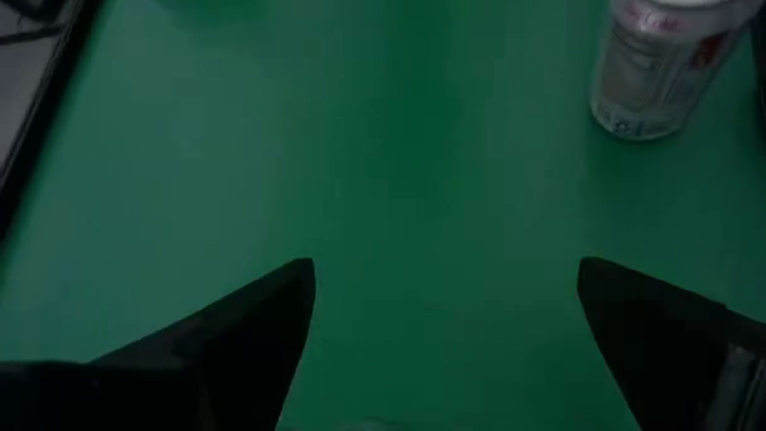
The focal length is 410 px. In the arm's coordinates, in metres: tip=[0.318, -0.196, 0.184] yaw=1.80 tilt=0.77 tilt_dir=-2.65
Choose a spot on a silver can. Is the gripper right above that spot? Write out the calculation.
Silver can: pixel (655, 53)
Where the gripper would land: (487, 336)
Gap right in the picture ≈ 0.099 m
Gap up in the picture ≈ 0.124 m
Picture right, in the arm's axes = (cos(yaw), sin(yaw)) = (cos(1.80), sin(1.80)) = (-0.227, 0.974)
Picture up, in the arm's axes = (-sin(yaw), cos(yaw)) = (-0.974, -0.227)
Move = gap right · picture right + gap up · picture up = 0.099 · (-0.227, 0.974) + 0.124 · (-0.974, -0.227) = (-0.143, 0.068) m
New position = tip + move = (0.318, -0.196) + (-0.143, 0.068) = (0.175, -0.128) m
Distance to move = √((-0.143)² + 0.068²) = 0.158 m
Lined up (within 0.02 m)? 0.158 ≥ 0.02, so no
